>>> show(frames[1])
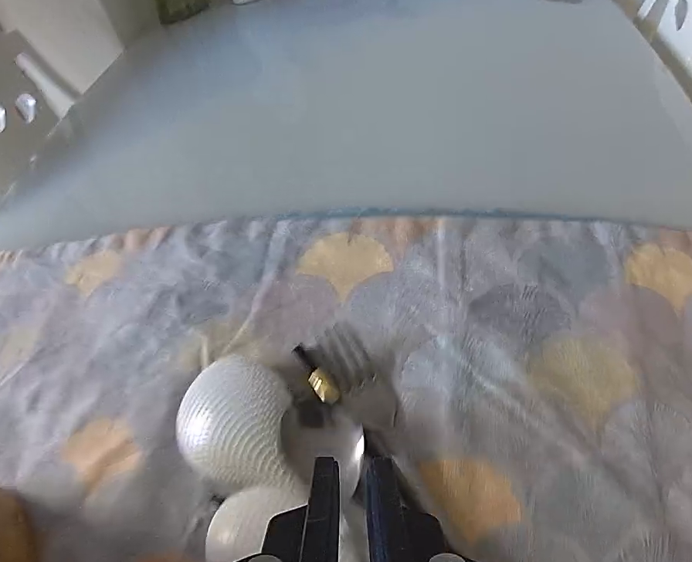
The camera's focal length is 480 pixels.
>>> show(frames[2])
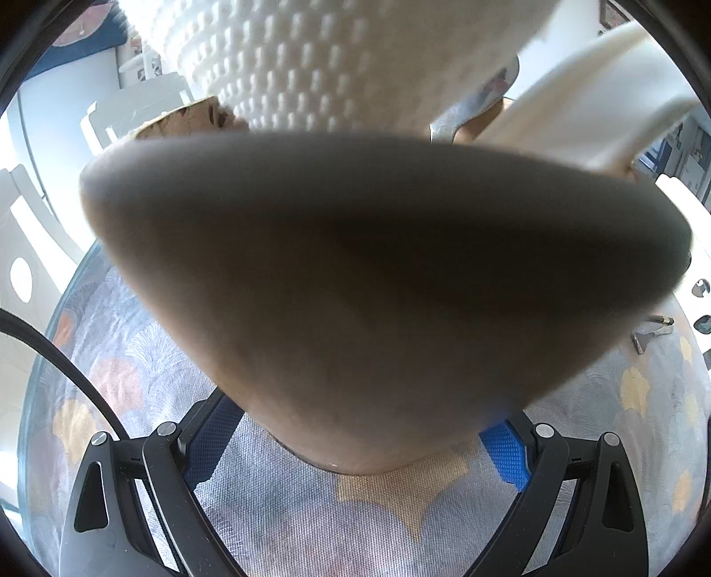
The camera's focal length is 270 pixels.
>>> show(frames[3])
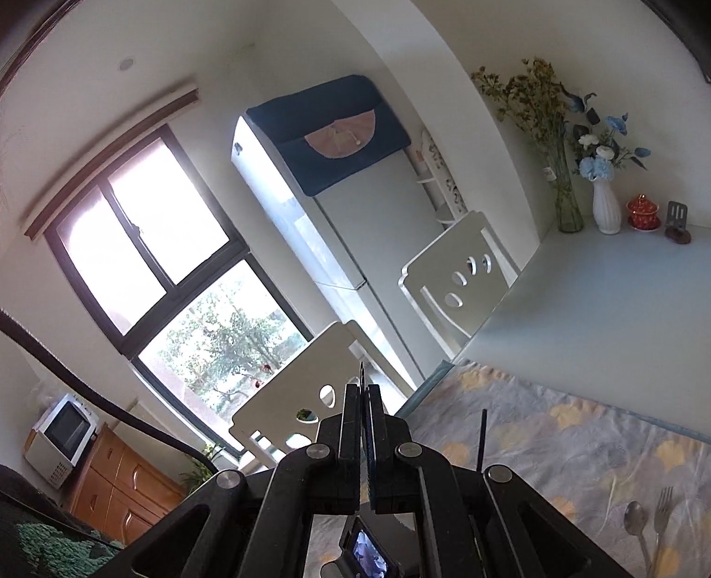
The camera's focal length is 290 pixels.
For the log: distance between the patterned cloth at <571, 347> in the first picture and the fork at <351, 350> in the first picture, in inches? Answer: Roughly 4.5 inches.
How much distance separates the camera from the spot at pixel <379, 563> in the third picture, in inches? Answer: 6.4 inches or so.
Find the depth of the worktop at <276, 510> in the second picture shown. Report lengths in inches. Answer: Around 3.4 inches.
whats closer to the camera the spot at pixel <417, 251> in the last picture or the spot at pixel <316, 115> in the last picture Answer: The spot at pixel <316, 115> in the last picture is nearer the lens.
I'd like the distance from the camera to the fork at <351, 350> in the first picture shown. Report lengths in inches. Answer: Roughly 9.7 inches.
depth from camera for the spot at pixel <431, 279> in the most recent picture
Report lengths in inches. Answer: 26.8 inches from the camera.
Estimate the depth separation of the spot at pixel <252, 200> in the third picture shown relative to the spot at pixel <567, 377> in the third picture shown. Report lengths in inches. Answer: The spot at pixel <252, 200> in the third picture shown is 45.6 inches farther back.
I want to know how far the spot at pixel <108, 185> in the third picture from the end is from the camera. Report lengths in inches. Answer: 16.4 inches.
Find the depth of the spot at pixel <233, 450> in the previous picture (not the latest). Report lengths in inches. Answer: It's about 4.1 inches away.
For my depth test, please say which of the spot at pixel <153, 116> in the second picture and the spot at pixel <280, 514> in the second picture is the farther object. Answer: The spot at pixel <153, 116> in the second picture, it's more distant.
